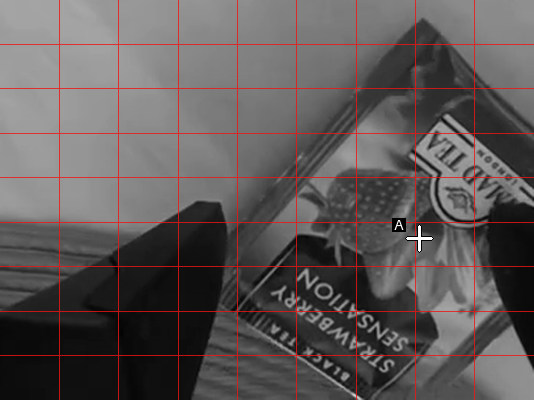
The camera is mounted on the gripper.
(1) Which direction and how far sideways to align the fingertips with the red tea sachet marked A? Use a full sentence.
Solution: The TCP must translate sideways to align with the red tea sachet marked A, by 0.4 inches right.
